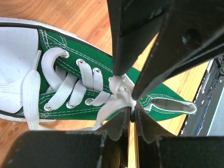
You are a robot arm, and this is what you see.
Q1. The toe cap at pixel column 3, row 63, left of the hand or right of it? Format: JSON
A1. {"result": "left"}

